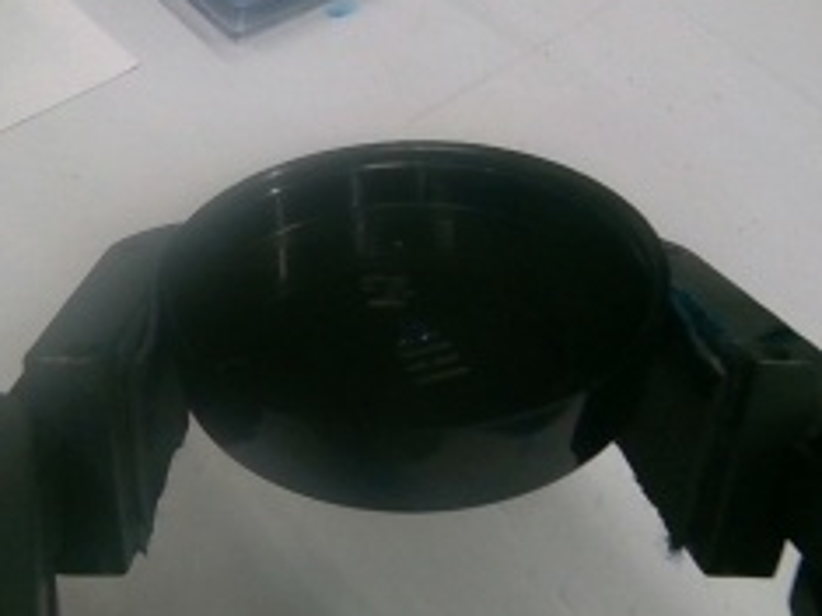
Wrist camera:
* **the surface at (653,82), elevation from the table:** 0 mm
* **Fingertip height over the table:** 49 mm
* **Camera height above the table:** 141 mm
